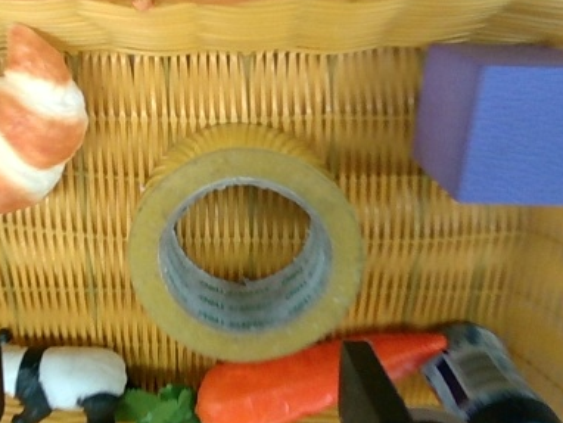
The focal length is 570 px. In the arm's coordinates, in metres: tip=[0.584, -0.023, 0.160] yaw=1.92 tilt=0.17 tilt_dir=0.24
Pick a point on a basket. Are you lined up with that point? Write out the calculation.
Basket: at (305, 55)
Spot straight below the gripper: (192, 198)
Offset right in the picture ≈ 0.060 m
Offset up in the picture ≈ 0.078 m
Picture right, in the arm's axes = (cos(yaw), sin(yaw)) = (cos(1.92), sin(1.92)) = (-0.342, 0.940)
Picture up, in the arm's axes = (-sin(yaw), cos(yaw)) = (-0.940, -0.342)
Move = offset right · picture right + offset up · picture up = 0.060 · (-0.342, 0.940) + 0.078 · (-0.940, -0.342) = (-0.094, 0.030) m
Goal = tip + move = (0.584, -0.023) + (-0.094, 0.030) = (0.490, 0.007) m
Distance to move = √((-0.094)² + 0.030²) = 0.099 m
Lined up (within 0.02 m)? 0.099 ≥ 0.02, so no
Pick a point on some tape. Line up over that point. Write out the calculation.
Tape: at (258, 320)
Spot straight below the gripper: (192, 198)
Offset right in the picture ≈ 0.034 m
Offset up in the picture ≈ -0.054 m
Picture right, in the arm's axes = (cos(yaw), sin(yaw)) = (cos(1.92), sin(1.92)) = (-0.342, 0.940)
Picture up, in the arm's axes = (-sin(yaw), cos(yaw)) = (-0.940, -0.342)
Move = offset right · picture right + offset up · picture up = 0.034 · (-0.342, 0.940) + (-0.054) · (-0.940, -0.342) = (0.039, 0.050) m
Goal = tip + move = (0.584, -0.023) + (0.039, 0.050) = (0.623, 0.027) m
Distance to move = √(0.039² + 0.050²) = 0.063 m
Already lined up (within 0.02 m)? 0.063 ≥ 0.02, so no
